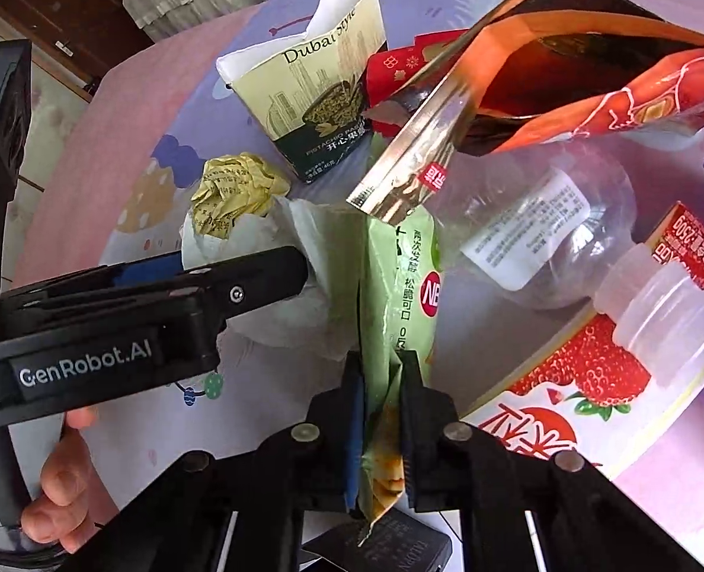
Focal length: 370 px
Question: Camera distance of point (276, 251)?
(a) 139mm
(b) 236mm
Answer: (a)

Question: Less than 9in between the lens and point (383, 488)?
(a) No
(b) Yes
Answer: (b)

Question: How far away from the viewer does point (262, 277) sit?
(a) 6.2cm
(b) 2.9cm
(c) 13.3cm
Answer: (c)

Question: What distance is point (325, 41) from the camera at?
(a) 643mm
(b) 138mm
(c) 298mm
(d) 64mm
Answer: (b)

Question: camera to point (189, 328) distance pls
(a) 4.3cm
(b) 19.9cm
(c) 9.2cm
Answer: (c)

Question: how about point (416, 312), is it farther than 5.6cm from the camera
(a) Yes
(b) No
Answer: (a)

